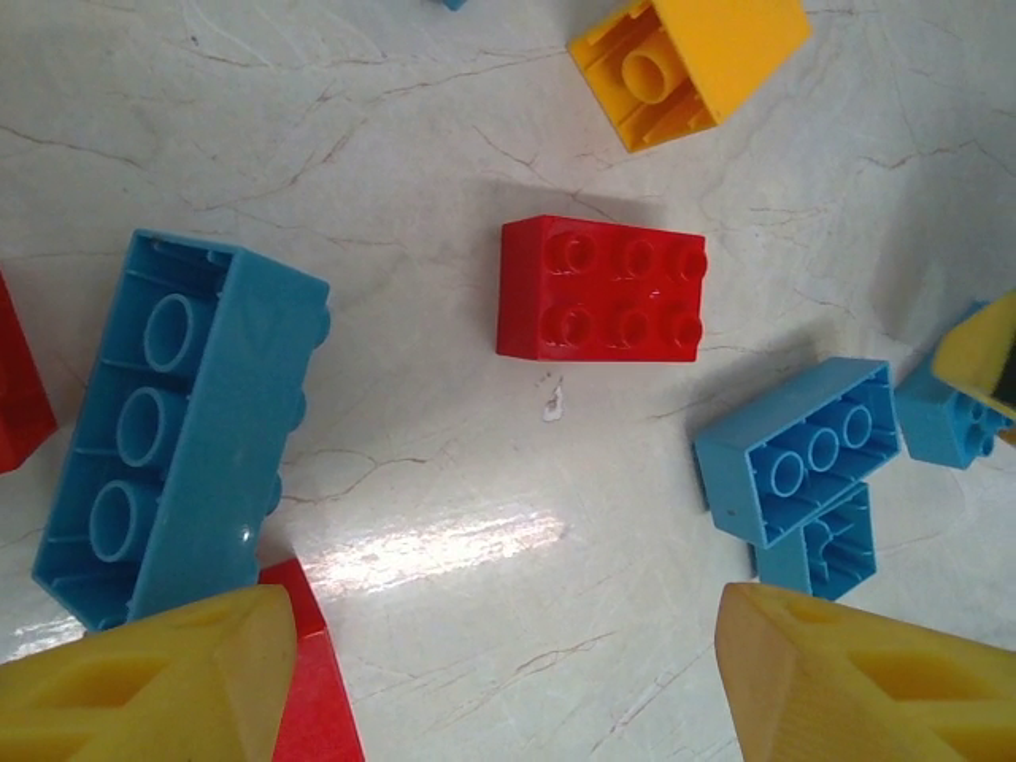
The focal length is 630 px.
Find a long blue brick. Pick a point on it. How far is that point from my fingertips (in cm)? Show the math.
Where the fingertips would meet: pixel (504, 618), depth ≈ 9.3 cm
Long blue brick: pixel (175, 429), depth ≈ 9.9 cm
Forward = object depth − fingertip depth = 9.9 − 9.3 = 0.6 cm
Right of the fingertips ≈ -5.2 cm
Down from the fingertips ≈ -2.8 cm
Distance = √(forward² + right² + down²) = √(0.6² + (-5.2)² + (-2.8)²) = 5.9 cm
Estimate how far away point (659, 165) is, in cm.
16.9
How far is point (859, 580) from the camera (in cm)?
19.3
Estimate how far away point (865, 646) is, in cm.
6.9
